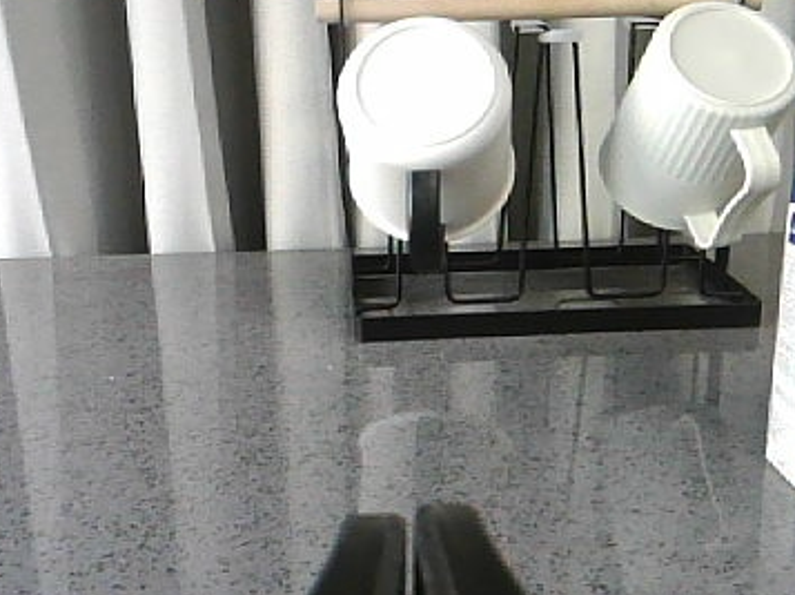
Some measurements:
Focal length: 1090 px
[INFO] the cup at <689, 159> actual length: 12 cm.
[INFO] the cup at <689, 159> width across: 8 cm.
